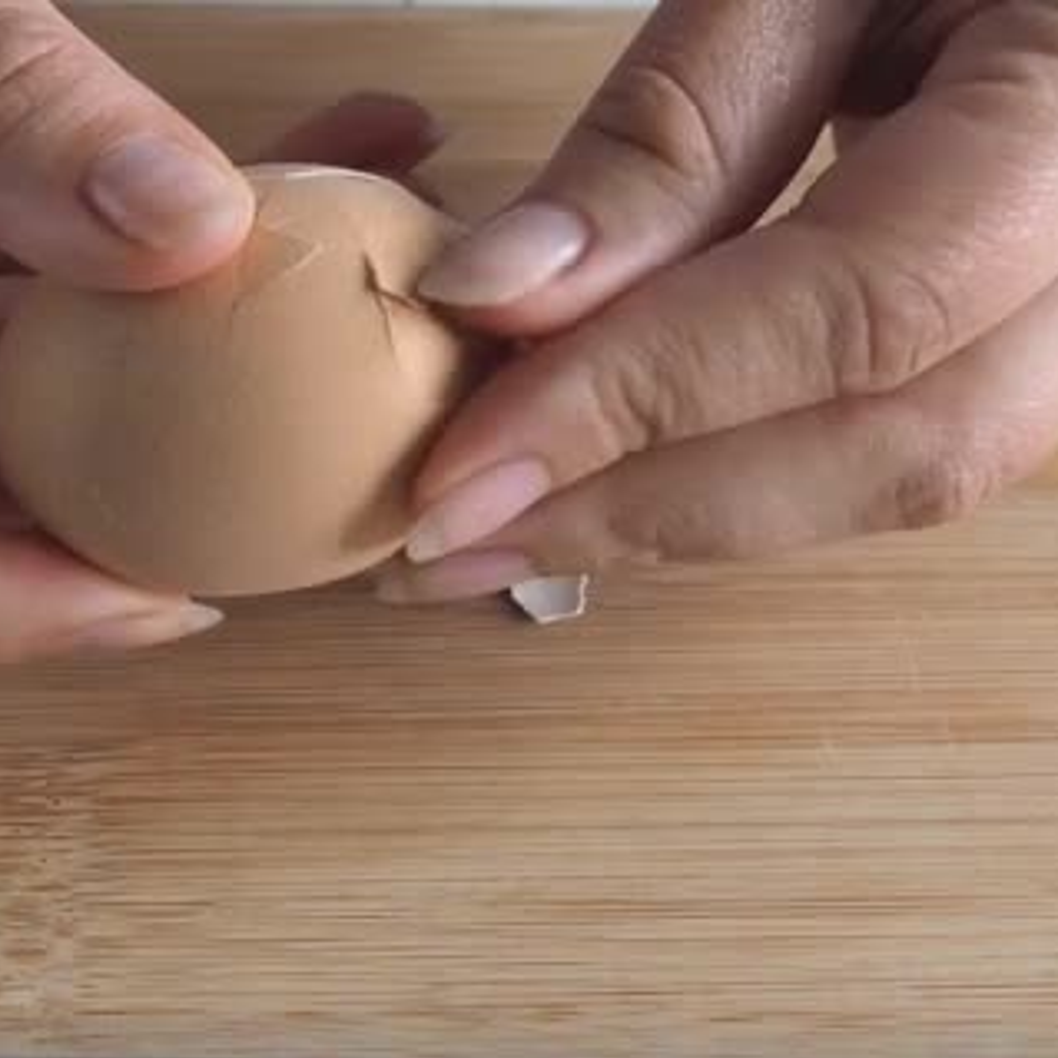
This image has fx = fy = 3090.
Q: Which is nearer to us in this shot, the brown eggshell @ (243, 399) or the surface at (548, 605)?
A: brown eggshell @ (243, 399)
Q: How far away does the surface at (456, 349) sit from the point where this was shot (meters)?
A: 0.319
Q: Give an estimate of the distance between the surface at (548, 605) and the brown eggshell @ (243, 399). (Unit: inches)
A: 2.9
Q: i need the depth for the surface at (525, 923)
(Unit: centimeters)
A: 33.3
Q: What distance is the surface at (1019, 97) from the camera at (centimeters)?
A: 31.5
